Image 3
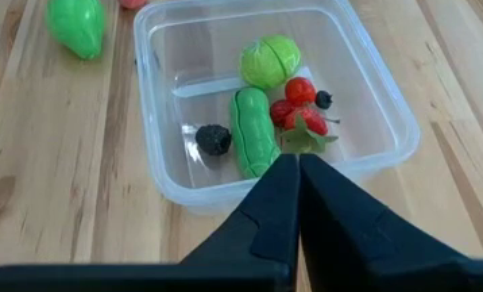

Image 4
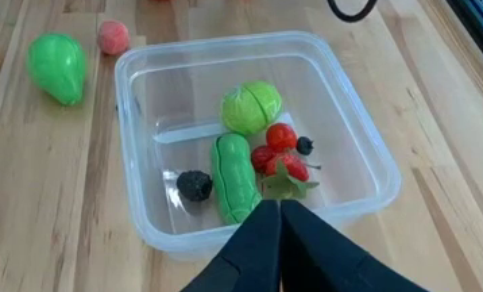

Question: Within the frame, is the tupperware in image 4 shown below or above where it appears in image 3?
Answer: below

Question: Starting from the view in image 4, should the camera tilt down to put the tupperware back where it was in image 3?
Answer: yes

